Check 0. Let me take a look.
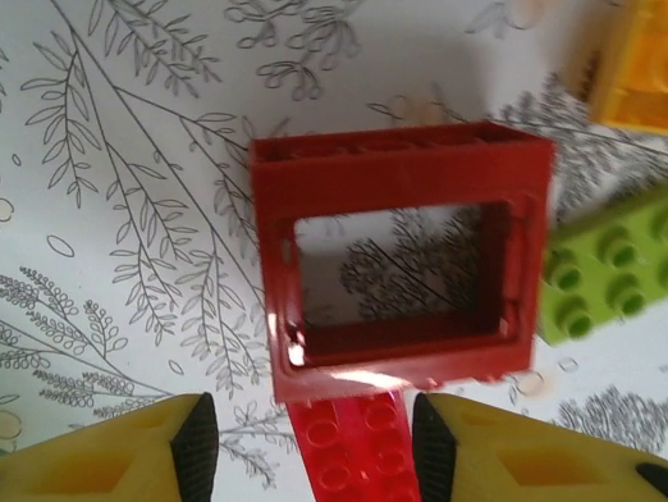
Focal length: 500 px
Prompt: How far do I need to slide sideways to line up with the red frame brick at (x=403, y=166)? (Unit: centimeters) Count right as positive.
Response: 1.8

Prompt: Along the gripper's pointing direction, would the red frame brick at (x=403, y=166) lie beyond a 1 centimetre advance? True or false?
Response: True

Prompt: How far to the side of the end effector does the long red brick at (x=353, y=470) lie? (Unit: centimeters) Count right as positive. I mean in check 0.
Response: 1.2

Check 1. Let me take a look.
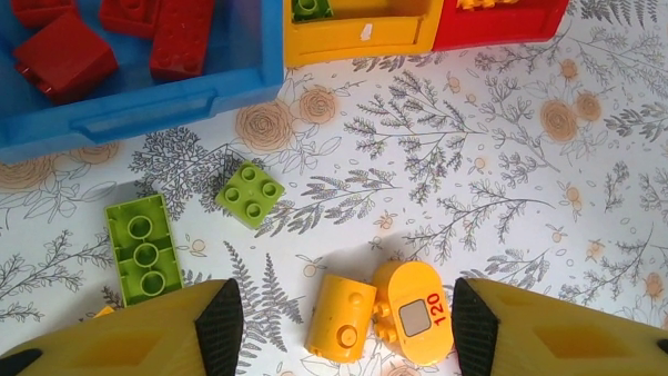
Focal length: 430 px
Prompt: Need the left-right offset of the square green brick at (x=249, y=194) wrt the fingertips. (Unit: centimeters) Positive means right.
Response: -5.8

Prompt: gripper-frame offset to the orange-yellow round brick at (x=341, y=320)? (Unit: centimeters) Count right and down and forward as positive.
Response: (-0.1, 13.6, 11.6)

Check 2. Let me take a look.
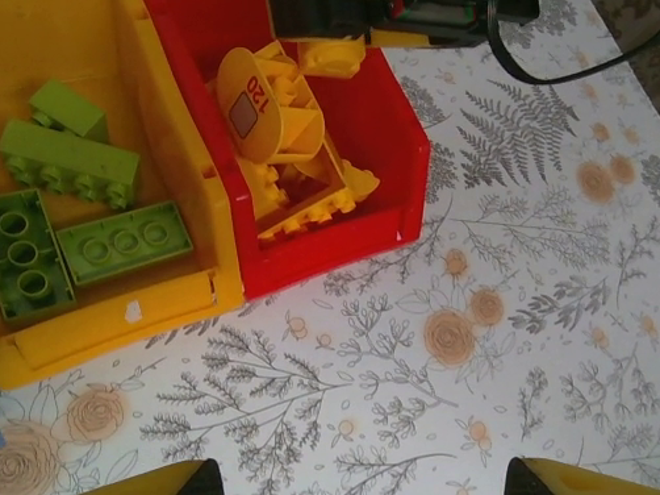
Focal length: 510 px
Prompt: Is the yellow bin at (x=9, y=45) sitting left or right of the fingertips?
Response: left

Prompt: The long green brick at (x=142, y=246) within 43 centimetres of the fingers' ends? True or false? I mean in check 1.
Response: True

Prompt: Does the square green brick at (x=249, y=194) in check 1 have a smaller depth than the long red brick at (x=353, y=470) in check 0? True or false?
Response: False

